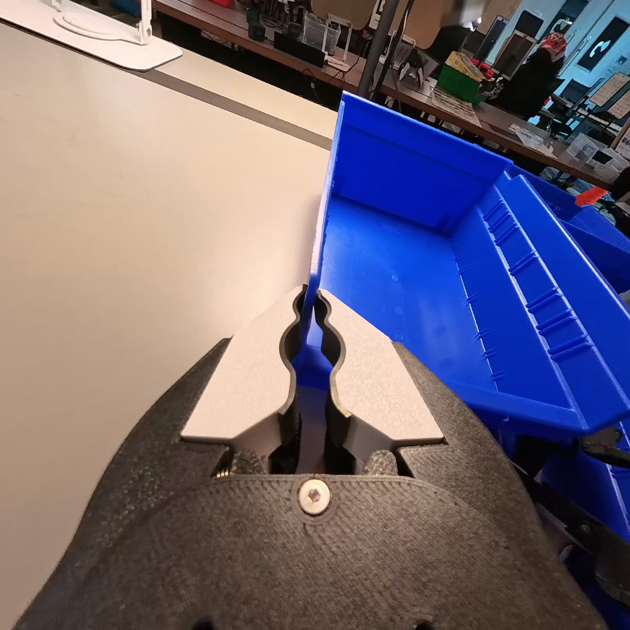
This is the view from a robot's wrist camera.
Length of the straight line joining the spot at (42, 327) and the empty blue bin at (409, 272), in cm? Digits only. 31.2
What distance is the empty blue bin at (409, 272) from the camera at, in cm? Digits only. 29.9
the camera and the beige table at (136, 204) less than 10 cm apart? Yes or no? no
